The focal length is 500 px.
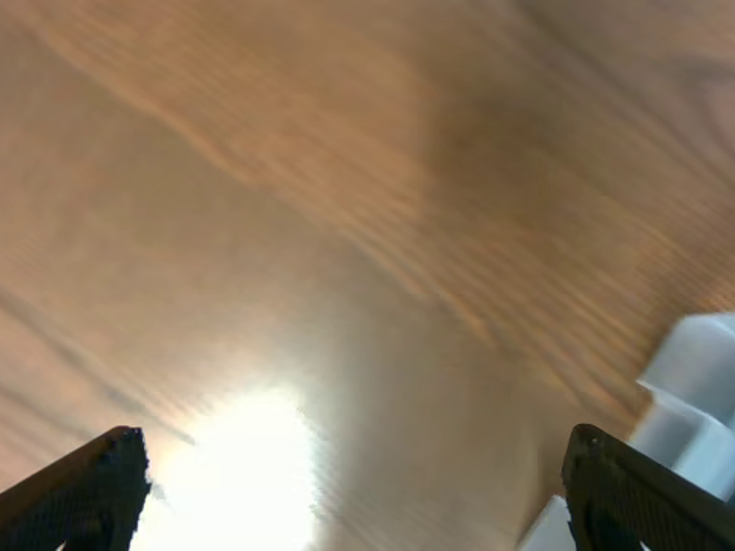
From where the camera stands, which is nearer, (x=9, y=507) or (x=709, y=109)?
(x=9, y=507)

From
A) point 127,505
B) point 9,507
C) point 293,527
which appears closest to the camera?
point 9,507

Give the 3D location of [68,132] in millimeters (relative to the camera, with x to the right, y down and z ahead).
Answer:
(-238, -114, 381)

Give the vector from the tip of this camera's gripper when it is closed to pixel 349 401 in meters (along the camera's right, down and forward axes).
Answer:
(-0.009, 0.061, 0.280)

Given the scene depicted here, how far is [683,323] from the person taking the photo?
1.225 ft

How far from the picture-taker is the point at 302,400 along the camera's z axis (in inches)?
14.76

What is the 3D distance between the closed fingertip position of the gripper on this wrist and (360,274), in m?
0.285

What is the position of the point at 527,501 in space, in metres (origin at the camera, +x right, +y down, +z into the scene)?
(0.118, 0.168, 0.373)

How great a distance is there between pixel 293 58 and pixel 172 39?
98 mm

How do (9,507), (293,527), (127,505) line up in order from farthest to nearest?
(293,527) > (127,505) > (9,507)

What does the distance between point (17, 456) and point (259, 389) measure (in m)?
0.200

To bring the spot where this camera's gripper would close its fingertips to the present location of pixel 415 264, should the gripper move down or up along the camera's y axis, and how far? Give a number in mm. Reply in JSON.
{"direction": "up", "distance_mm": 42}

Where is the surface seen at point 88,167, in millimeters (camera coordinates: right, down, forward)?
(-221, -85, 380)

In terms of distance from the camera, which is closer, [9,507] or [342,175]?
[9,507]

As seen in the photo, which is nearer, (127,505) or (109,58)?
(127,505)

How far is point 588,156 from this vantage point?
380mm

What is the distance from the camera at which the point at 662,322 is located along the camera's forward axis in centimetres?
37.6

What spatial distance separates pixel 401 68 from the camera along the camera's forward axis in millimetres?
382

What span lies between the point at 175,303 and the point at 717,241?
41.1 centimetres

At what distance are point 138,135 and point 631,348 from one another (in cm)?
41.0

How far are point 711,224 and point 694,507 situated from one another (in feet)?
1.263

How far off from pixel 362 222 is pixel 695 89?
27.0 centimetres

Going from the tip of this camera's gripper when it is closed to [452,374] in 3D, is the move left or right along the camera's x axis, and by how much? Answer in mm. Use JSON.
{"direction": "right", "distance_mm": 68}

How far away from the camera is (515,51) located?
15.06 inches

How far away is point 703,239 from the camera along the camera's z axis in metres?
0.378

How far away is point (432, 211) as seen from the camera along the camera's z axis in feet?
1.243

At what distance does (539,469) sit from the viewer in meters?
0.374
